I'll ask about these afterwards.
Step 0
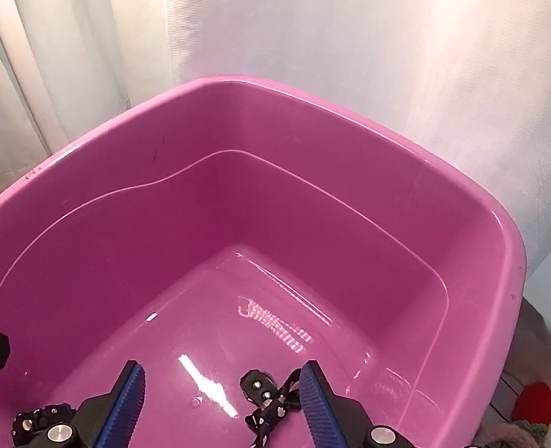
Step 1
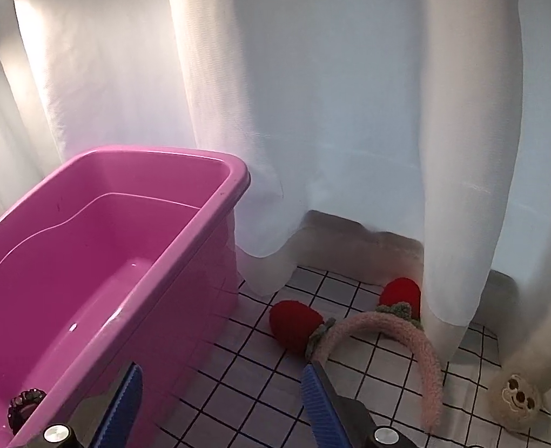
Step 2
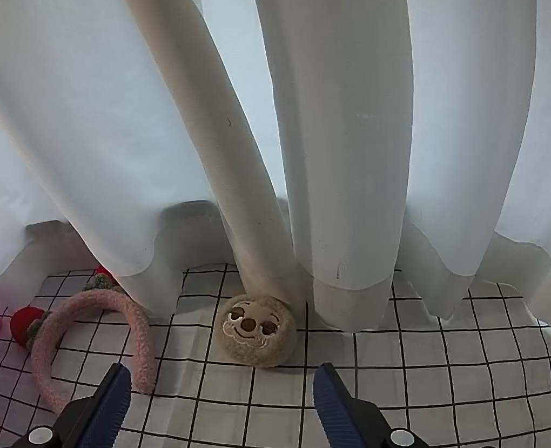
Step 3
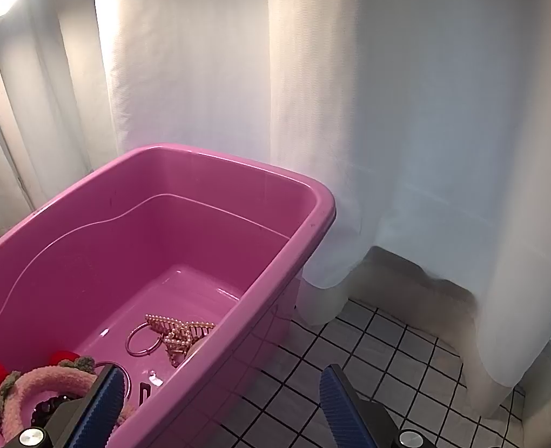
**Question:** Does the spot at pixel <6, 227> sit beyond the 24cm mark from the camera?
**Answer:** Yes.

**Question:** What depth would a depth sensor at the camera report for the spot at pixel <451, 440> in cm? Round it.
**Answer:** 27cm from the camera.

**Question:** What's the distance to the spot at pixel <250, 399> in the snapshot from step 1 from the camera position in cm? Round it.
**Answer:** It's 31cm away.

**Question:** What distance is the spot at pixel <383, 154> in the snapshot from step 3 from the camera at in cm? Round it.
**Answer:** Around 28cm.

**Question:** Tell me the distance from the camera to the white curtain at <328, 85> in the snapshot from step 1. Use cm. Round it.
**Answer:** I'd estimate 31cm.

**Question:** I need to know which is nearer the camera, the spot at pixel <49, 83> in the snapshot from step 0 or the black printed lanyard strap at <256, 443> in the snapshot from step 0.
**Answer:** The black printed lanyard strap at <256, 443> in the snapshot from step 0 is closest.

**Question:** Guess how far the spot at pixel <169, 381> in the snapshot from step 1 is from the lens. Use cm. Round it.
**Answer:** 27cm.

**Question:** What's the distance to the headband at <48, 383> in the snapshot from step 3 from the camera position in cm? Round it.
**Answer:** 23cm from the camera.

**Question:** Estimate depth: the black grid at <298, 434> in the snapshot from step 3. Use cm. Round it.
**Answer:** 29cm, roughly.

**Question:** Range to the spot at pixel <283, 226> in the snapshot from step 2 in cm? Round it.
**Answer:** 25cm, roughly.

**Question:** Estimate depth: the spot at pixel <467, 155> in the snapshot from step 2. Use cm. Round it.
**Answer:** Maybe 21cm.

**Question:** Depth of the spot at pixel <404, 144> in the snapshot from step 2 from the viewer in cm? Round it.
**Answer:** About 20cm from the camera.

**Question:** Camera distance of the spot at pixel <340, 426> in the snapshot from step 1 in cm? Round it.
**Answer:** That's 8cm.

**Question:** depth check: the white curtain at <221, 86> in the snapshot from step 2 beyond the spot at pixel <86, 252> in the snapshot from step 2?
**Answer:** No.

